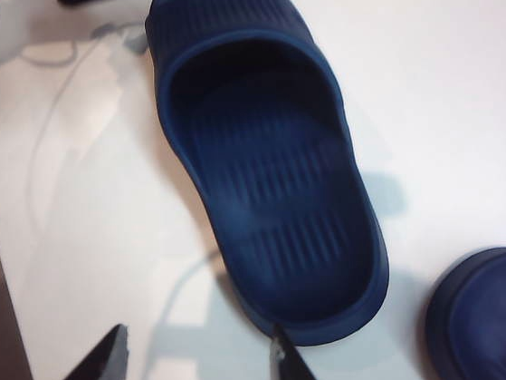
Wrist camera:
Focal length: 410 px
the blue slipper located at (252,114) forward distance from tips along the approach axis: 7 in
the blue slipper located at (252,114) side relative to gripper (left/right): right
